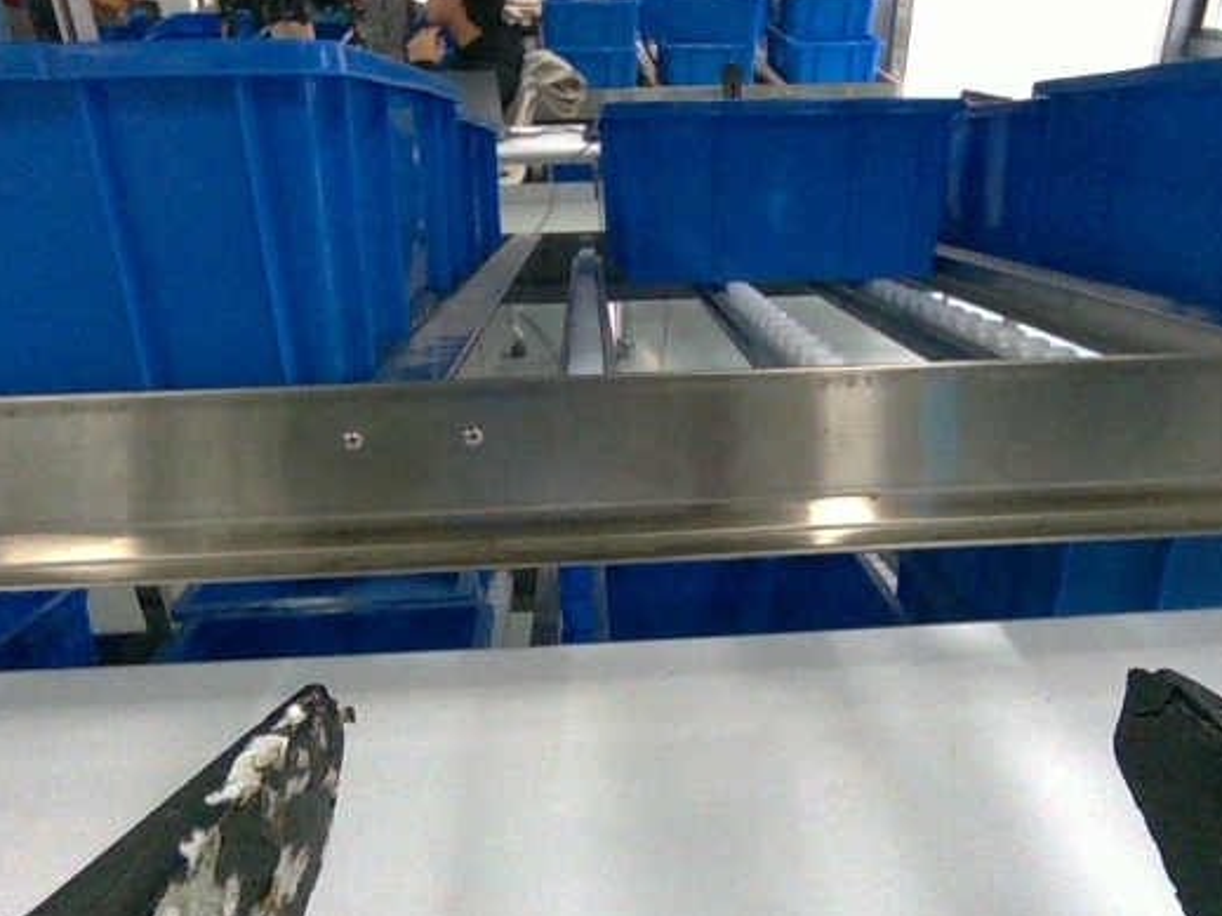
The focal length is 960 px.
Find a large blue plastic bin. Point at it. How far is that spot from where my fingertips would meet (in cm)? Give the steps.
Where the fingertips would meet: at (746, 715), depth: about 10.0 cm
Large blue plastic bin: at (759, 189), depth: about 92.0 cm
Ahead = object depth - fingertip depth = 92.0 - 10.0 = 82.0 cm
Right of the fingertips: about 8.3 cm
Down from the fingertips: about -32.3 cm
Total distance = sqrt(ahead^2 + right^2 + down^2) = sqrt(82.0^2 + 8.3^2 + (-32.3)^2) = 88.5 cm
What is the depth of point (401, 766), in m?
0.479
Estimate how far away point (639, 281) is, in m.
0.951
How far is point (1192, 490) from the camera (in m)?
0.508
